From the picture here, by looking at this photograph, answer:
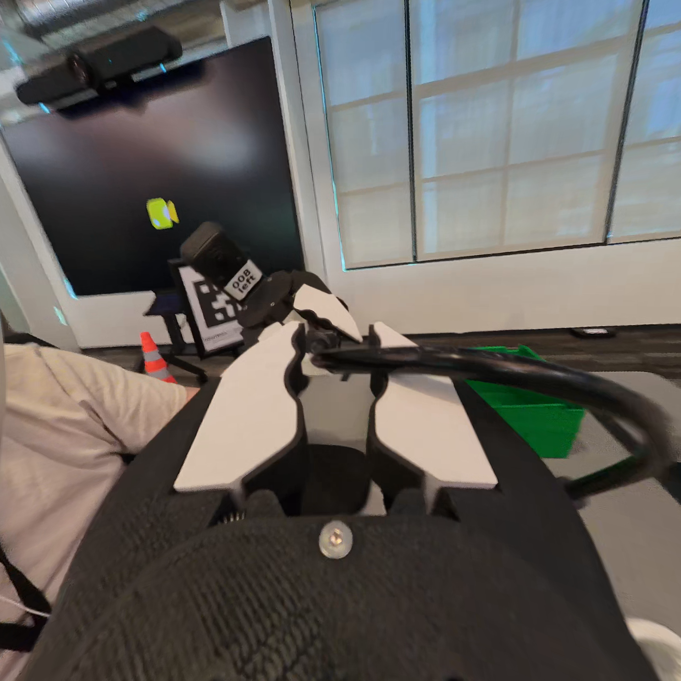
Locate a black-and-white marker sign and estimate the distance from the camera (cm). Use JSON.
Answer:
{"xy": [214, 313], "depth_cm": 90.9}

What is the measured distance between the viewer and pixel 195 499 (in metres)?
0.060

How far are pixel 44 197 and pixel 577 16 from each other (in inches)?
145.80

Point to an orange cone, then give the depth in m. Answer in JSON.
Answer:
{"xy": [153, 357], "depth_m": 1.672}

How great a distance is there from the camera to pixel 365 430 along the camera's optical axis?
54.3cm

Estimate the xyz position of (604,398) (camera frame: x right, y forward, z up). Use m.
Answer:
(0.064, 0.069, -0.014)

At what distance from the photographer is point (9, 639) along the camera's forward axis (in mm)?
248

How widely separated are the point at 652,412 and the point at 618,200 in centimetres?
331.7

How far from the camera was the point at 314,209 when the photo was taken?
268.9 centimetres

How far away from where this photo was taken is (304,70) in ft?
7.850

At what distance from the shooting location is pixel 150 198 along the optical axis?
4.922 ft

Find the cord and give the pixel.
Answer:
[516,368]

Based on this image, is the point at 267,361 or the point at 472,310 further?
the point at 472,310

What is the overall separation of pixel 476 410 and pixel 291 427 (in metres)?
0.052

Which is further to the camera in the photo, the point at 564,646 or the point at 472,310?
the point at 472,310

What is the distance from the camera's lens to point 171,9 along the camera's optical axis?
2248 millimetres

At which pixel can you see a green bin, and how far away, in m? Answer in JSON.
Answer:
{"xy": [523, 416], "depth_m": 0.400}

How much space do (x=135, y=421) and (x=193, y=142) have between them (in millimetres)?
1468

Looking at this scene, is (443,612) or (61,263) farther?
(61,263)

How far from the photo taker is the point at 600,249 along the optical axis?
7.819 feet

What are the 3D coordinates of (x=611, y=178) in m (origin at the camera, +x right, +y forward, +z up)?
(2.159, 2.275, 1.287)
